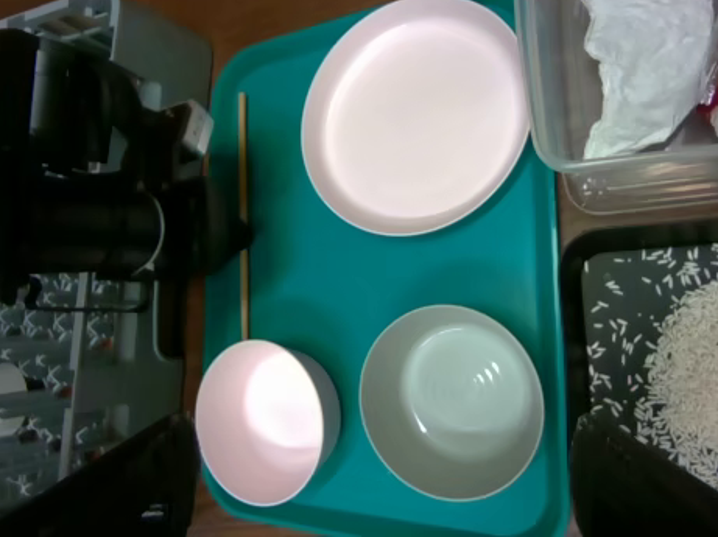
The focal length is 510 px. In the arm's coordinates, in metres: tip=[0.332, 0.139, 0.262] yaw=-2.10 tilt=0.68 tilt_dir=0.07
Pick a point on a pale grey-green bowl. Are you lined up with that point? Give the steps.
Pale grey-green bowl: at (450, 391)
Where the gripper would land, going straight down: (548, 350)
Offset right in the image ≈ -0.067 m
Offset up in the image ≈ -0.031 m
Image right, in the arm's axes = (cos(yaw), sin(yaw)) = (cos(-2.10), sin(-2.10)) = (-0.505, -0.863)
Image up, in the arm's axes = (-sin(yaw), cos(yaw)) = (0.863, -0.505)
Move = offset right · image right + offset up · image up = -0.067 · (-0.505, -0.863) + (-0.031) · (0.863, -0.505) = (0.007, 0.073) m
New position = tip + move = (0.332, 0.139) + (0.007, 0.073) = (0.339, 0.212) m
Length of the move = √(0.007² + 0.073²) = 0.073 m
Lined up (within 0.02 m)? 0.073 ≥ 0.02, so no
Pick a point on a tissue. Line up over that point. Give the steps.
Tissue: at (647, 39)
Where the gripper would land, going straight down: (548, 350)
Offset right in the image ≈ 0.066 m
Offset up in the image ≈ 0.187 m
Image right, in the arm's axes = (cos(yaw), sin(yaw)) = (cos(-2.10), sin(-2.10)) = (-0.505, -0.863)
Image up, in the arm's axes = (-sin(yaw), cos(yaw)) = (0.863, -0.505)
Move = offset right · image right + offset up · image up = 0.066 · (-0.505, -0.863) + 0.187 · (0.863, -0.505) = (0.128, -0.151) m
New position = tip + move = (0.332, 0.139) + (0.128, -0.151) = (0.460, -0.012) m
Length of the move = √(0.128² + (-0.151)²) = 0.198 m
Lined up to begin with (within 0.02 m)? 0.198 ≥ 0.02, so no
